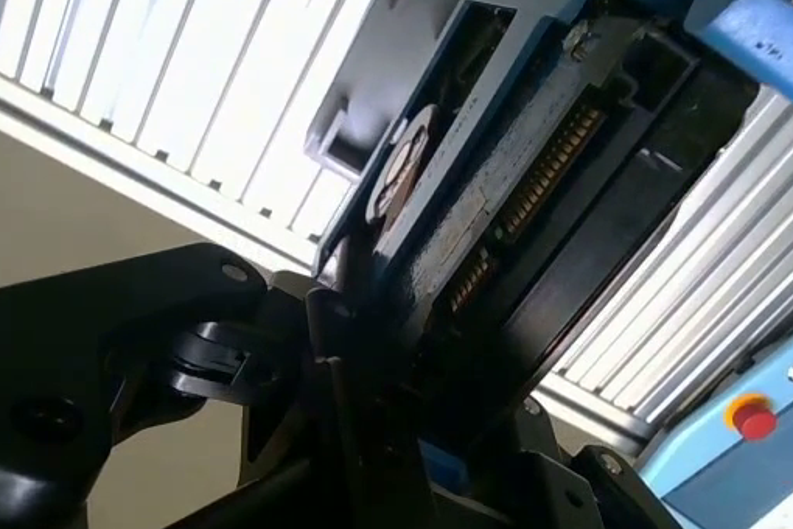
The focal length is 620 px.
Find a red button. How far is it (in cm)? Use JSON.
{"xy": [754, 420], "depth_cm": 47.1}
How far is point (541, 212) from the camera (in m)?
0.105
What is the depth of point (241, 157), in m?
0.428
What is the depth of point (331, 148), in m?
0.410
